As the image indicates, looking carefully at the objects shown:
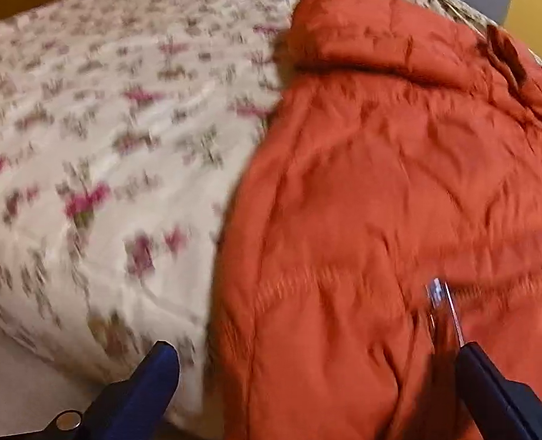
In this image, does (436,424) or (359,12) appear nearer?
(436,424)

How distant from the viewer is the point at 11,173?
0.590 feet

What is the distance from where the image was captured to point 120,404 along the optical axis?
7.5 centimetres

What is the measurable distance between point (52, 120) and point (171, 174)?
0.401 feet

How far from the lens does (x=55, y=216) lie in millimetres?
162

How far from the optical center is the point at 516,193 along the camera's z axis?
6.35 inches

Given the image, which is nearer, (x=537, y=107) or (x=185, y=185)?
(x=185, y=185)

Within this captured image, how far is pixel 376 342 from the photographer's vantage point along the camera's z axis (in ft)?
0.355

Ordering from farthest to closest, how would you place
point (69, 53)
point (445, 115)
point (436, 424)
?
point (69, 53) → point (445, 115) → point (436, 424)

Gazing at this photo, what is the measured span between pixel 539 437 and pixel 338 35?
26.2 cm

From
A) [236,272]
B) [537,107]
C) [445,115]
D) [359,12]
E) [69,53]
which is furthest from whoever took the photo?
[69,53]

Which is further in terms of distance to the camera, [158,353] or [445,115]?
[445,115]

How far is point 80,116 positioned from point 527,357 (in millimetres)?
285

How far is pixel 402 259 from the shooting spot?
129 mm

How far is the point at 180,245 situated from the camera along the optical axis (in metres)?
0.151

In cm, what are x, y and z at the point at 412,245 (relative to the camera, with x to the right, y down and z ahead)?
(5.5, 1.0, 13.5)

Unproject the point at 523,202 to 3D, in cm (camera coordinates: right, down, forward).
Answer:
(13.2, -1.2, 15.8)

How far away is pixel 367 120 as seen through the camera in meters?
0.185

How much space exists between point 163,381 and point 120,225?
84mm

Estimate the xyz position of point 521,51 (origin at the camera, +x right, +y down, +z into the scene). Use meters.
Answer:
(0.229, -0.168, 0.258)

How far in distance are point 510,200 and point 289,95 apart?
14.1cm

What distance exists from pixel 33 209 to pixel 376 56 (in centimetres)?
23.7

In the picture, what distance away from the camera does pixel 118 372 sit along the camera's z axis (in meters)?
0.154
